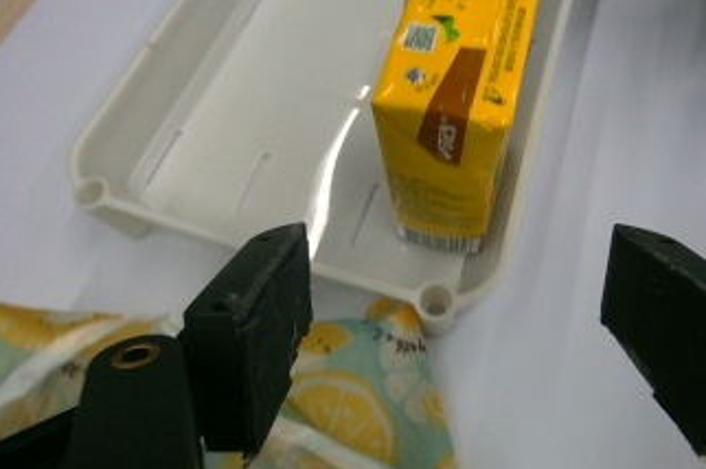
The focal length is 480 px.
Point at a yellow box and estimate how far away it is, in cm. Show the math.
Location: (446, 90)
Endpoints: (380, 82), (515, 113)
Size in pixels = sqrt((515 - 380)**2 + (113 - 82)**2) = 139 px
Real size ~ 3.9 cm
Distance = focal length * real size / size in pixels = 480 * 3.9 / 139 = 13.5 cm
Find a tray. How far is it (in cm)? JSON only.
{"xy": [224, 152], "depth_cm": 25.8}
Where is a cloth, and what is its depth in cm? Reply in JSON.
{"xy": [360, 430], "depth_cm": 16.8}
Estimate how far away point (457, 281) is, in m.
0.221
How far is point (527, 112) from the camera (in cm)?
22.2
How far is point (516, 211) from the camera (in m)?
0.194
